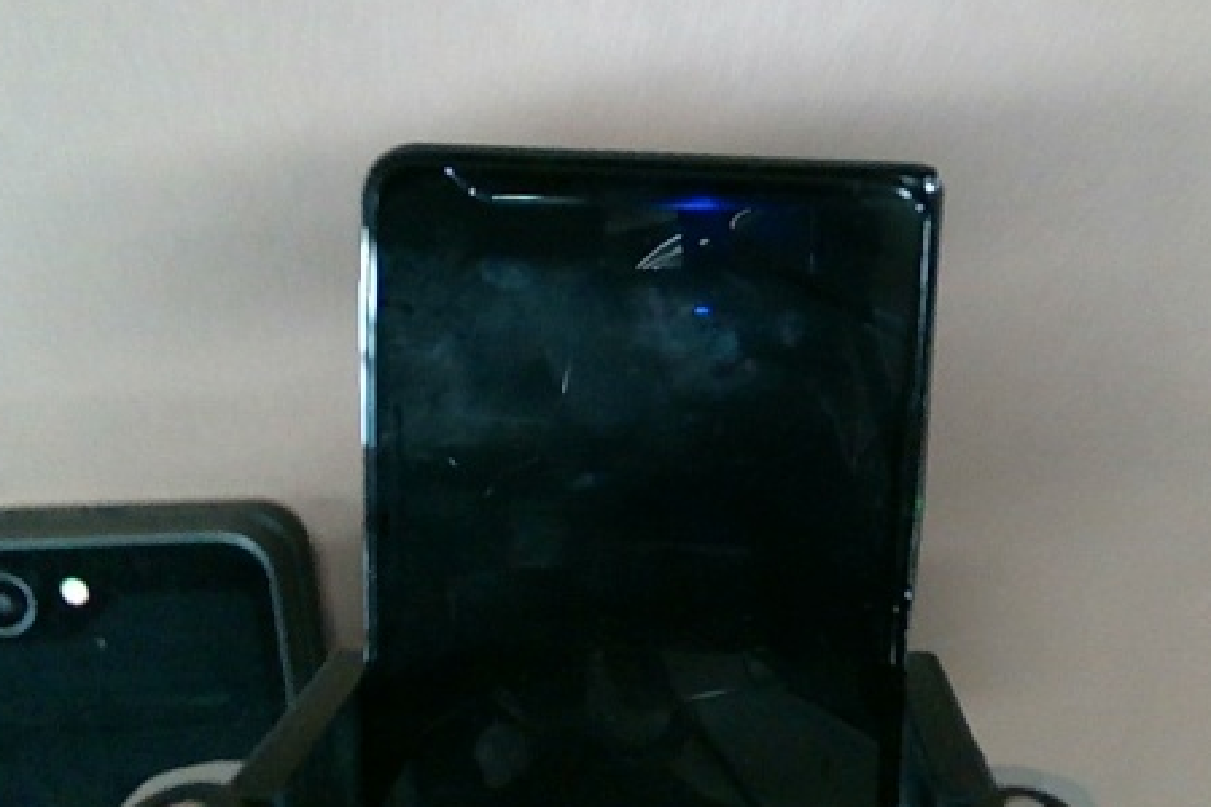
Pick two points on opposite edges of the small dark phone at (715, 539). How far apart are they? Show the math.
Physical size ≈ 6.5 cm
Endpoints: (367, 539), (916, 539)
Apparent size = 916 − 367 = 549 px
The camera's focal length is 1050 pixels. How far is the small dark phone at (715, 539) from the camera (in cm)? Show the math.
Distance = focal length × physical size / apparent size = 1050 × 6.5 / 549 = 12.4 cm
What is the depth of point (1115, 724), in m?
0.21
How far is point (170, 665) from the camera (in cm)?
18.7
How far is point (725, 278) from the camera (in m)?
0.12
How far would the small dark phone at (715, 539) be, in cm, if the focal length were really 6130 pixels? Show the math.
Distance = focal length × physical size / apparent size = 6130 × 6.5 / 549 = 72.6 cm
